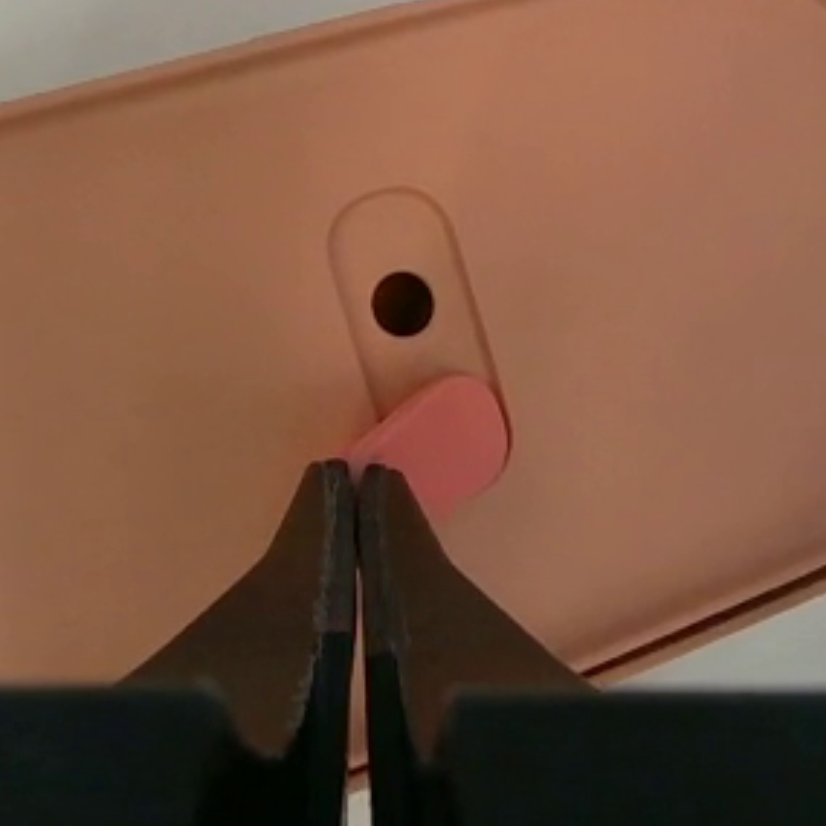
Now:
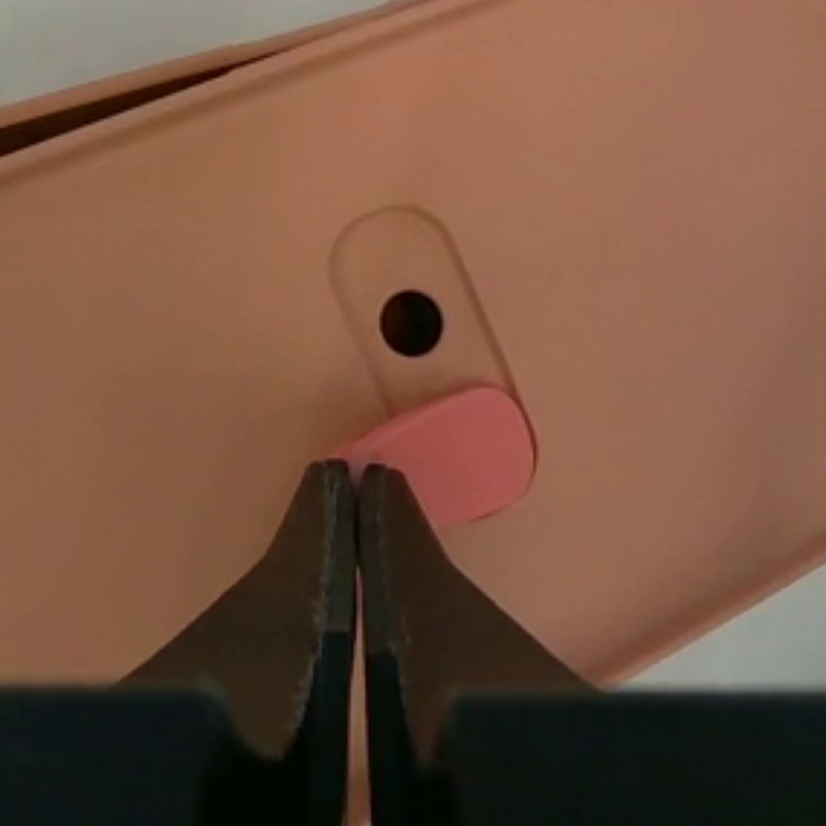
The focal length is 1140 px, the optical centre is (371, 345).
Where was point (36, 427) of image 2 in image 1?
[70, 466]
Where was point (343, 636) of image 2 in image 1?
on the gripper
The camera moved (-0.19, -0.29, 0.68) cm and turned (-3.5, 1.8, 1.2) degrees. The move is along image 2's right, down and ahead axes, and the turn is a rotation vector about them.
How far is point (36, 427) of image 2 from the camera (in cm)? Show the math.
Same point in image 1: (70, 466)
Lens distortion: small
Without the rotation = (70, 466) rotated by (3.5, -1.8, -1.2) degrees = (35, 403)
Disparity in y = 403 - 427 = -24 px
Pixels from centre = 403 - 345 = 58 px
Depth = (focal length * move down - pixels from centre * move ahead) / disparity = (1140 * (-0.29) - 58 * 0.68) / (-24) = (-330.6 - 39.44) / (-24) = -370.04 / (-24) = 15.4 cm
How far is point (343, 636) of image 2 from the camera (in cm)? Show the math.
Same point in image 1: it moves with the camera, so can't triangulate
Depth by eye ~ 9.2 cm
